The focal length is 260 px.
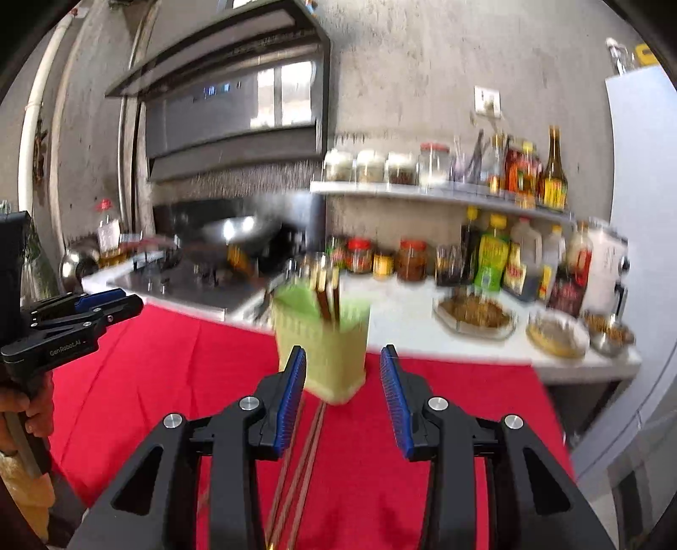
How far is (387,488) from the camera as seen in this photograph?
0.24 m

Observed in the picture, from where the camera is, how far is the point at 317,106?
664 mm

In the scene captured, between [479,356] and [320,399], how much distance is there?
0.32 meters

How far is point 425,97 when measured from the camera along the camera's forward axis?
0.62m

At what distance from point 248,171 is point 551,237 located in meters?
1.07

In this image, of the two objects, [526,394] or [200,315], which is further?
[200,315]

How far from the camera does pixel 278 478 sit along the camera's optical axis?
0.24 m

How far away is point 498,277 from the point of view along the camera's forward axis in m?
0.72

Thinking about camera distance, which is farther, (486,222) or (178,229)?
(178,229)

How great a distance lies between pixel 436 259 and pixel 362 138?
0.45 m

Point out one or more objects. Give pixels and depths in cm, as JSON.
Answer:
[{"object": "cloth", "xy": [359, 472], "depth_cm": 25.8}, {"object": "green utensil holder", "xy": [324, 343], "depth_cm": 34.0}, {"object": "white counter", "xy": [406, 322], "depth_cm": 59.3}]

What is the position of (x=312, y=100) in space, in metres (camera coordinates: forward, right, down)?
(0.656, -0.091, -0.589)

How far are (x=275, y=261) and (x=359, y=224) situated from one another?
0.33 m

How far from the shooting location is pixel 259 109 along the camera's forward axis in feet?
2.29

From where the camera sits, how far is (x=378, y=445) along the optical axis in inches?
11.65

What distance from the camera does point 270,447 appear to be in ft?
0.20

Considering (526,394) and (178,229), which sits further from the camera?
(178,229)

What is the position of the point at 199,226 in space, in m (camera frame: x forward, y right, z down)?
(1.003, -0.624, -0.276)
